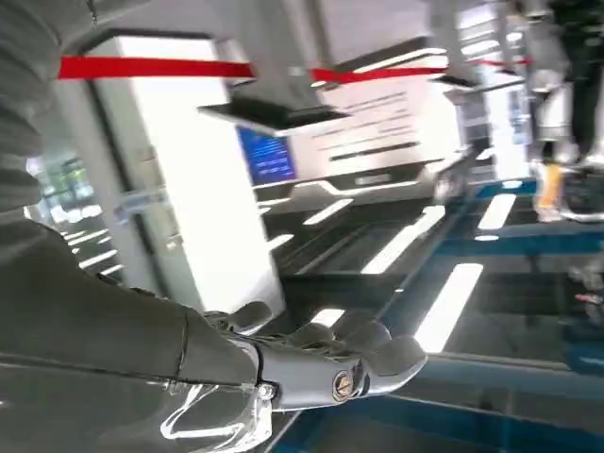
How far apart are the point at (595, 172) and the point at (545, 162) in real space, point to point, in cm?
I'd say 24.1 centimeters.
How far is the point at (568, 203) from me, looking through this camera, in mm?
Somewhere near 1711 millimeters.
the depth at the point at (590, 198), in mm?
The point at (590, 198) sits about 1684 millimeters away.
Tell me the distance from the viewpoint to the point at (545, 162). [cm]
Its depth is about 160.6 centimeters.
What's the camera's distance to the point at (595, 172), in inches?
Somewhere near 64.6 inches.
